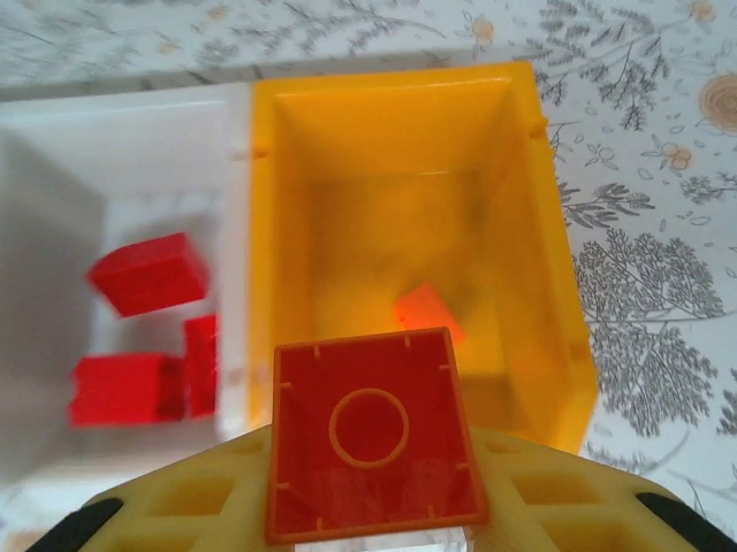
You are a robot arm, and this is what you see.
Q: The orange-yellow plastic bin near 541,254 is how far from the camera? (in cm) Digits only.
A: 17.1
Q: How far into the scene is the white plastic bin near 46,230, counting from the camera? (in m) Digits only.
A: 0.214
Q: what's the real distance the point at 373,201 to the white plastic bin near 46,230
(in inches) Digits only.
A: 6.5
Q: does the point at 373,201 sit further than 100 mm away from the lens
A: Yes
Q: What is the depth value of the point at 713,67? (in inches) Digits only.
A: 10.8
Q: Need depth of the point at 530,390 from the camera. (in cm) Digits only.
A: 19.5
